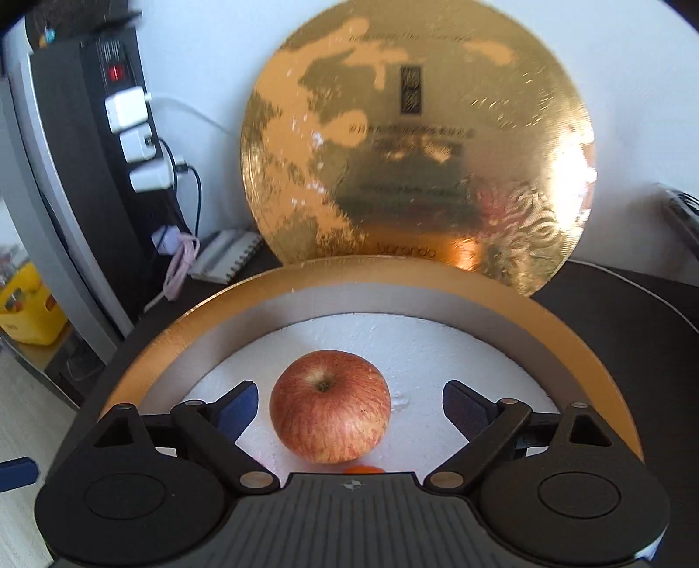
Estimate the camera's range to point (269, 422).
9.4 inches
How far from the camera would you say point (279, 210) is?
12.9 inches
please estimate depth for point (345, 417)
7.1 inches
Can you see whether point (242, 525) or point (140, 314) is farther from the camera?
point (140, 314)
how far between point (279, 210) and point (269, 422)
8.3 inches
